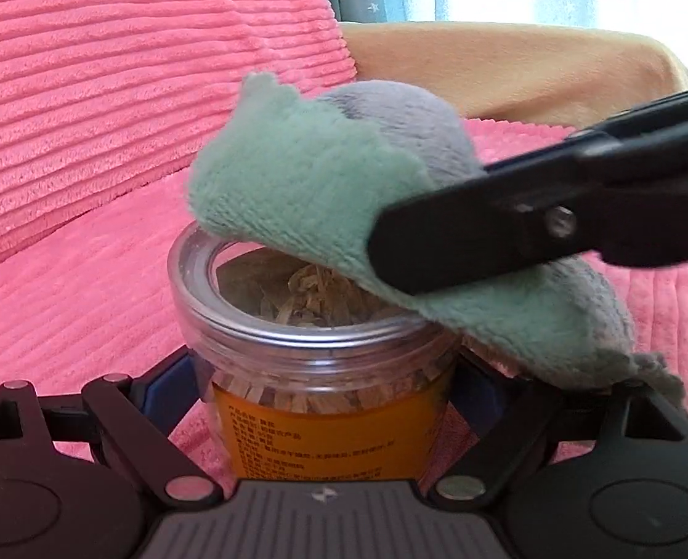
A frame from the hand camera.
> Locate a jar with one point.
(326, 362)
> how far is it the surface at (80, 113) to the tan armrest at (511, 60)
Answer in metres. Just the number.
0.572
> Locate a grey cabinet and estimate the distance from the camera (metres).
Grey cabinet not found.
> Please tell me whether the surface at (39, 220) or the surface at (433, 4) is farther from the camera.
surface at (433, 4)
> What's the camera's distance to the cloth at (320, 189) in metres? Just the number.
0.098
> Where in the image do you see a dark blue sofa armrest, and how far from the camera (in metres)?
Can't see any dark blue sofa armrest.
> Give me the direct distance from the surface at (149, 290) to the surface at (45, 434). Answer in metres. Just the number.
0.218
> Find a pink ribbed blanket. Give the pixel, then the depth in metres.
(37, 103), 0.313 m
